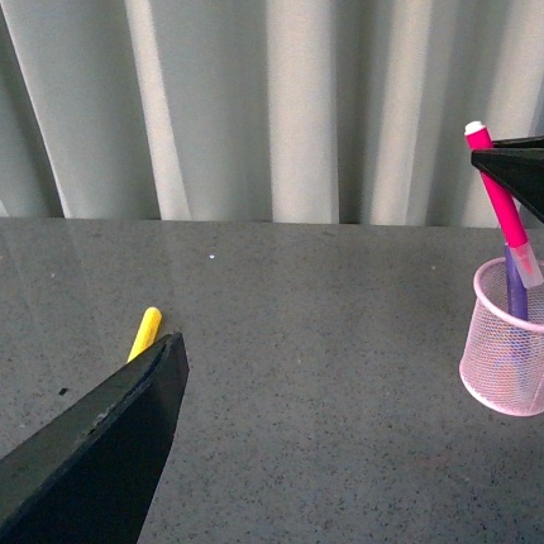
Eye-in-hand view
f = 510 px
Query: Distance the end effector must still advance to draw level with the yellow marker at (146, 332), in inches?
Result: 10.9
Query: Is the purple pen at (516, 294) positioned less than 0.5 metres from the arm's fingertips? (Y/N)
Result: Y
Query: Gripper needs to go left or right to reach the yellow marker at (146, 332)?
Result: left
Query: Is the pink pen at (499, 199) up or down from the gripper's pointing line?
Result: down
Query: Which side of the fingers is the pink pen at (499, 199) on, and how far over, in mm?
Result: 98 to the right
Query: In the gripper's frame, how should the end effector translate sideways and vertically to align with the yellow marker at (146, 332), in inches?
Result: 7.2 to the left and 8.8 down
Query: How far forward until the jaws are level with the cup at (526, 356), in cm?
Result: 19.7
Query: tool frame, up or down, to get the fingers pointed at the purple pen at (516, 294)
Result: down
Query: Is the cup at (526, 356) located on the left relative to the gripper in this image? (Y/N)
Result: N
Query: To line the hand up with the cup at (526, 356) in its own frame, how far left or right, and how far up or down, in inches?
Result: 5.0 to the right and 7.0 down
